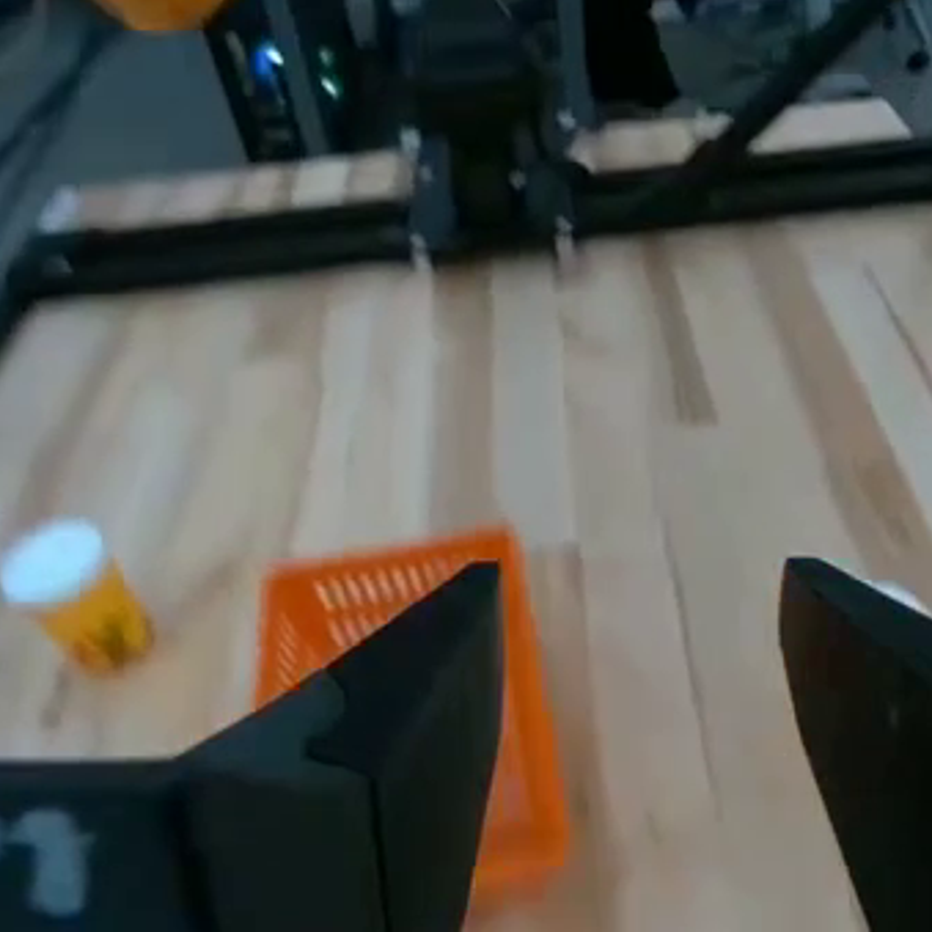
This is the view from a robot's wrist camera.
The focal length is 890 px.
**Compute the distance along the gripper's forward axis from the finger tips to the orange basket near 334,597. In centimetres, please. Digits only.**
25.8

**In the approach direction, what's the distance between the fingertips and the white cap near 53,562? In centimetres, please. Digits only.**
25.6

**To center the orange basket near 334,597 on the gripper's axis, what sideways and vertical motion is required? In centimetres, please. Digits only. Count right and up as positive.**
(-11.8, -14.7)

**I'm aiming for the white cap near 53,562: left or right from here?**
left

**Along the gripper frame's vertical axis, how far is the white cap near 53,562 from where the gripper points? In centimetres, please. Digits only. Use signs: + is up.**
-12.9

